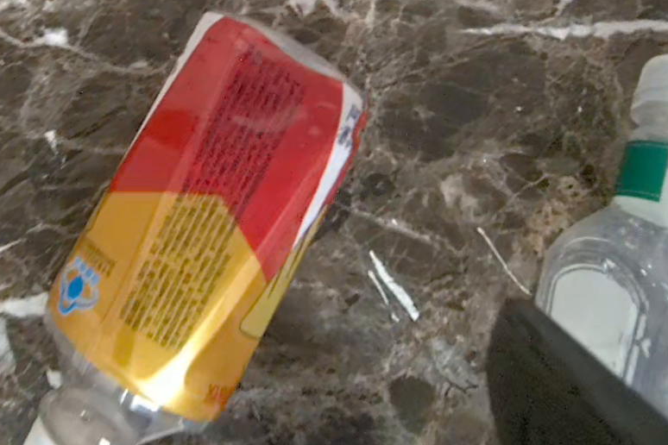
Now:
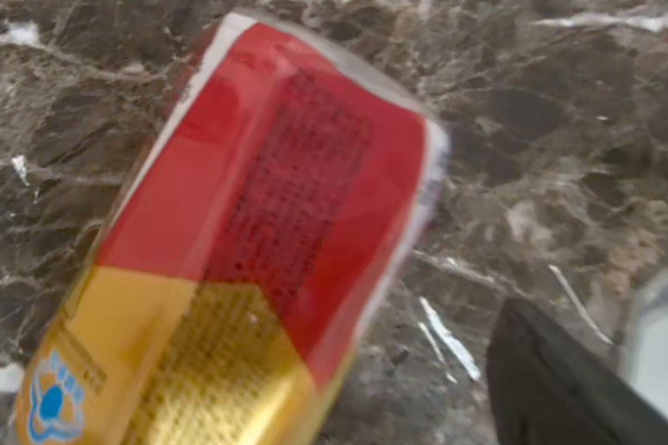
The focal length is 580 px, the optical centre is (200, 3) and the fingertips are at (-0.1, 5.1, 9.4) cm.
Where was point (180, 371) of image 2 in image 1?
[165, 255]
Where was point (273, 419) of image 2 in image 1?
[231, 293]
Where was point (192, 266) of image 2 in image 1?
[175, 183]
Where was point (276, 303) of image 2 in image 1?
[234, 210]
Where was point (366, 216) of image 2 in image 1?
[299, 150]
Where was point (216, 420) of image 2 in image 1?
[190, 290]
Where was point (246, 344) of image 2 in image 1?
[212, 237]
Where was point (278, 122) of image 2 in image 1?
[236, 84]
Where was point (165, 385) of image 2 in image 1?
[155, 265]
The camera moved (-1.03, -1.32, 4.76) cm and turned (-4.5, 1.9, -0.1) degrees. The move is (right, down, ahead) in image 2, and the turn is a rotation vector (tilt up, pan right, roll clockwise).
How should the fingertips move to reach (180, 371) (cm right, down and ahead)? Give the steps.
Same point in image 1: (165, 255)
Lens distortion: small
Corrected for the turn = (165, 255) rotated by (4.5, -1.9, 0.1) degrees = (147, 203)
Parallax in y = 203 − 371 = -168 px
Pixels from centre = 203 − 3 = 200 px
Depth = (focal length × move down − pixels from centre × move ahead) / parallax = (580 × (-1.32) − 200 × 4.76) / (-168) = (-765.6 − 952) / (-168) = -1717.6 / (-168) = 10.2 cm
Right of the camera ≈ -0.4 cm
Down from the camera ≈ 6.1 cm
From the fingertips = (right, down, depth) − fingertips = (-0.4, 6.1, 10.2) − (-0.1, 5.1, 9.4) = (-0.3, 1.0, 0.8) cm
Between the fingers? maybe
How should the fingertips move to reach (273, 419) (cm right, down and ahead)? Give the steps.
Same point in image 1: (231, 293)
Lens distortion: small
Corrected for the turn = (231, 293) rotated by (4.5, -1.9, 0.1) degrees = (211, 238)
Parallax in y = 238 − 419 = -181 px
Pixels from centre = 238 − 3 = 235 px
Depth = (focal length × move down − pixels from centre × move ahead) / parallax = (580 × (-1.32) − 235 × 4.76) / (-181) = (-765.6 − 1118.6) / (-181) = -1884.2 / (-181) = 10.4 cm
Right of the camera ≈ 1.3 cm
Down from the camera ≈ 7.0 cm
From the fingertips = (right, down, depth) − fingertips = (1.3, 7.0, 10.4) − (-0.1, 5.1, 9.4) = (1.4, 1.9, 1.0) cm
Between the fingers? no
